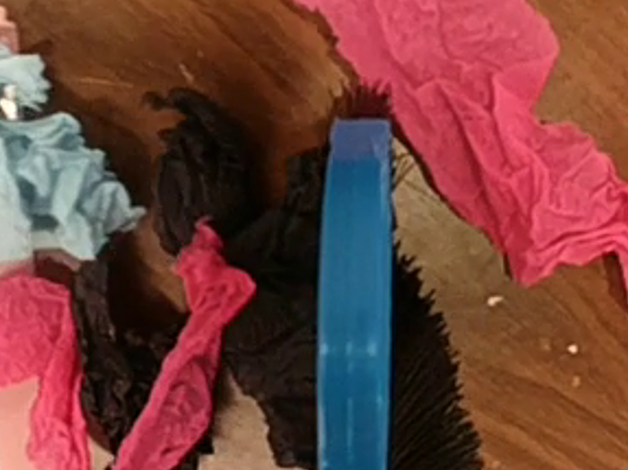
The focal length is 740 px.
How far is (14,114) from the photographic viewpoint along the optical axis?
0.447 ft

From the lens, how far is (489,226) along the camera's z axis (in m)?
0.15

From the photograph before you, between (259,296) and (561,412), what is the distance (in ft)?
0.25

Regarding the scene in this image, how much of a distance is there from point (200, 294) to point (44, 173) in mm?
38

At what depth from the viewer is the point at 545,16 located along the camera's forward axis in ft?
0.49

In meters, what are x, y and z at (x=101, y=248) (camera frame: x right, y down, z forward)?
(-0.044, 0.003, 0.149)

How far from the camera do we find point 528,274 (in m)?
0.15

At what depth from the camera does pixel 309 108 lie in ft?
0.50

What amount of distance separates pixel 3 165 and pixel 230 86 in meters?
0.05

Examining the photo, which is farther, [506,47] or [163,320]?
[163,320]

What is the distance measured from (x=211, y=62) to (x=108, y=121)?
0.084 ft

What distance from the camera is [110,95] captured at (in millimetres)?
154

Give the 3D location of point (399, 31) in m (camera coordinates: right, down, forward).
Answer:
(0.016, -0.040, 0.141)

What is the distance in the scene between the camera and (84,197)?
141 millimetres

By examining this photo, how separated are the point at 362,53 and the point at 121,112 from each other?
0.172 ft

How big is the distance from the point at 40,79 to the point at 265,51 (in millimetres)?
47

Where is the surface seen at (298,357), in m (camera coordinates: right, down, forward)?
(-0.003, 0.023, 0.137)

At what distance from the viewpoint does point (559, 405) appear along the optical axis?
16.0 centimetres

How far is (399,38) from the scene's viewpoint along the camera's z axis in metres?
0.14
